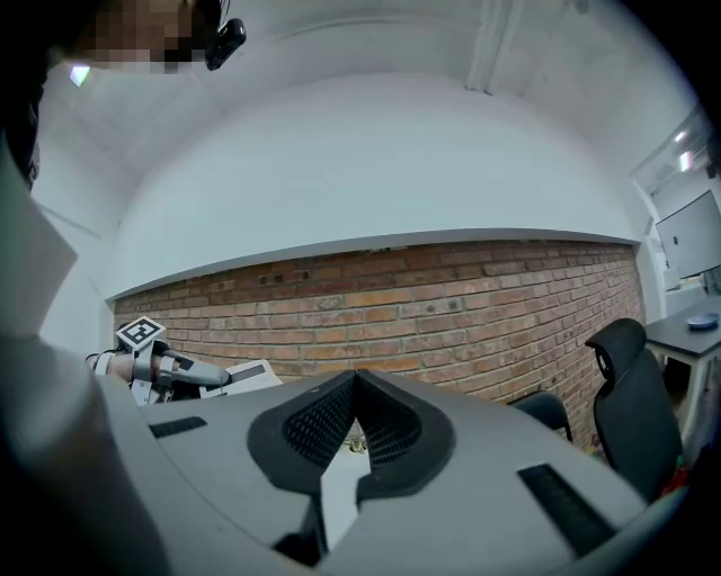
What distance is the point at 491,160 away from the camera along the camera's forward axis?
1.812 feet

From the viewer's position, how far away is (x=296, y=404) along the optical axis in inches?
2.42

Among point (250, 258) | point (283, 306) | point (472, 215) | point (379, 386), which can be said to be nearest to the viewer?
point (379, 386)

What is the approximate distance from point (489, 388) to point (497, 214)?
2.133 feet

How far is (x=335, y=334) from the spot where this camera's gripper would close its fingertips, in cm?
50.8

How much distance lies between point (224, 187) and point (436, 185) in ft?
3.175

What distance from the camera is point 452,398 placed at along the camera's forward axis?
0.065 meters

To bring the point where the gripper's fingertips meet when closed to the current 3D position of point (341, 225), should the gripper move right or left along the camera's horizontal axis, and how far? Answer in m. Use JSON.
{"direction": "left", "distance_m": 0.050}

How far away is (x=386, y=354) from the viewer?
22.05 inches

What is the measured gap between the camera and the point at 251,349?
604 mm

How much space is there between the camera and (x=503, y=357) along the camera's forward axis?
0.511m

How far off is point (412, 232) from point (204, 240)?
0.860 m

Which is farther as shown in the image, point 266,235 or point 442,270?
point 442,270

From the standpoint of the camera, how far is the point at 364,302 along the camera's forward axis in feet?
2.001

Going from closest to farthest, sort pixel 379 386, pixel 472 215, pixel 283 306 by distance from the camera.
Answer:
1. pixel 379 386
2. pixel 472 215
3. pixel 283 306

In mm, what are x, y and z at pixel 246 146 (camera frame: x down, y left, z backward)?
(-804, 657, -707)

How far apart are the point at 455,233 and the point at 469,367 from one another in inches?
18.93

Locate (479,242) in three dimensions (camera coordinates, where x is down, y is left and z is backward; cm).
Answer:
(-18.2, -50.4, -61.9)

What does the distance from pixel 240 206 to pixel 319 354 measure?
69.2cm

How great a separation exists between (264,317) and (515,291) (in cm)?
104.2

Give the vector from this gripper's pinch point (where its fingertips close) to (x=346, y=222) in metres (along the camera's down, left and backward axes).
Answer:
(-0.258, 0.036, -0.421)

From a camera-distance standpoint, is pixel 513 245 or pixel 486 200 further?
pixel 513 245

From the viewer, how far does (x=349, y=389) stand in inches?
3.69

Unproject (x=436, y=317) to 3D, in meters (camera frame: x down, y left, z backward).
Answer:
(0.117, -0.276, -0.573)

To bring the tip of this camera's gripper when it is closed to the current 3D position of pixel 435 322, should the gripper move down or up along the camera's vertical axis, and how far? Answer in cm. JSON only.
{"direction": "down", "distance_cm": 7.9}

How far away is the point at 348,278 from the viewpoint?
63.5 cm
